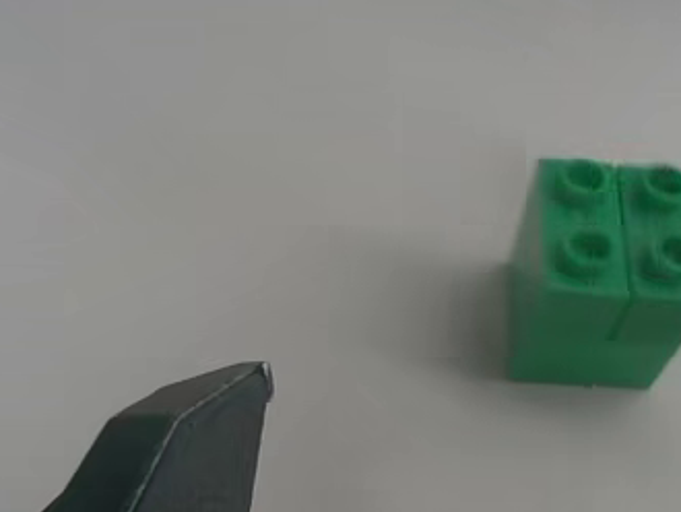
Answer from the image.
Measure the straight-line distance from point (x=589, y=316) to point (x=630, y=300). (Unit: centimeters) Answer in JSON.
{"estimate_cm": 0.8}

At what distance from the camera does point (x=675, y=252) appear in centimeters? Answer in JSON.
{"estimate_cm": 13.8}

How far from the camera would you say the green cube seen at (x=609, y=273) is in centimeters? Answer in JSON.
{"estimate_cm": 13.8}

